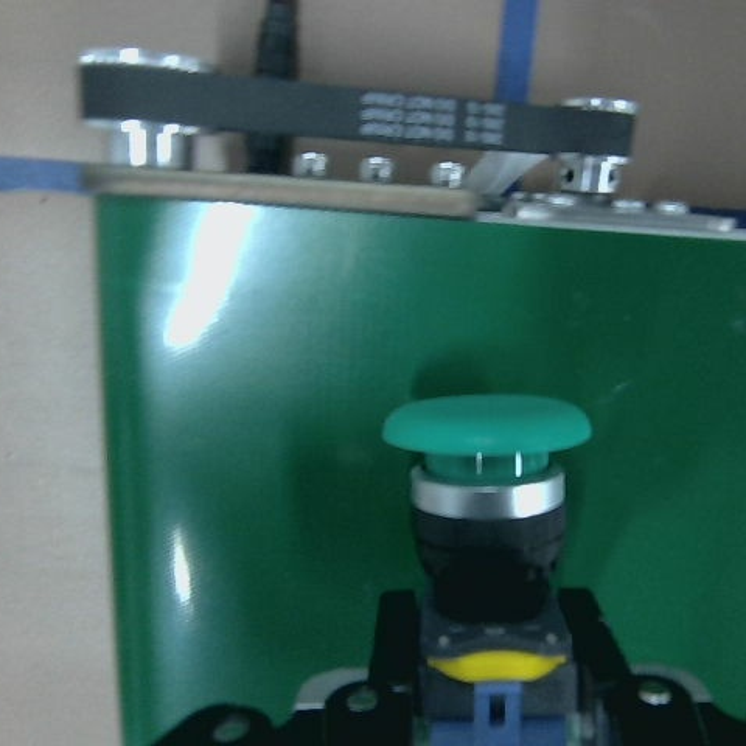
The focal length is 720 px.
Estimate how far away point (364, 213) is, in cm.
14.6
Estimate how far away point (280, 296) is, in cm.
15.0
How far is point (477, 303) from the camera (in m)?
0.152
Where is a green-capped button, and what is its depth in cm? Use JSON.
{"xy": [481, 435], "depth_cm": 13.6}
